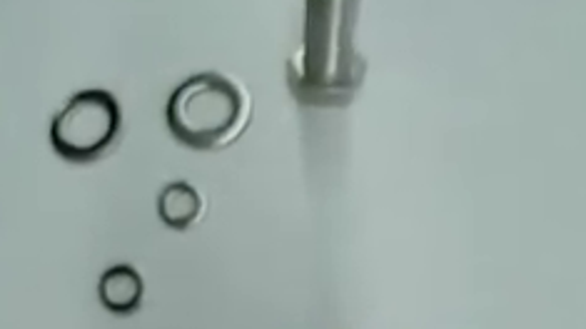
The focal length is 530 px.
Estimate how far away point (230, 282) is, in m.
0.187
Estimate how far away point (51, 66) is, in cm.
22.8
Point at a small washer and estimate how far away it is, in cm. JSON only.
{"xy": [93, 100], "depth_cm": 21.9}
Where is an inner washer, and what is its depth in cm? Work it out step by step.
Pixel: (193, 133)
Endpoints: (168, 109), (250, 109)
Span in pixels = 250 − 168 = 82 px
Physical span ≈ 3.6 cm
Depth = focal length × physical span / span in pixels = 530 × 3.6 / 82 = 23.3 cm
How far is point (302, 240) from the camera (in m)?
0.196
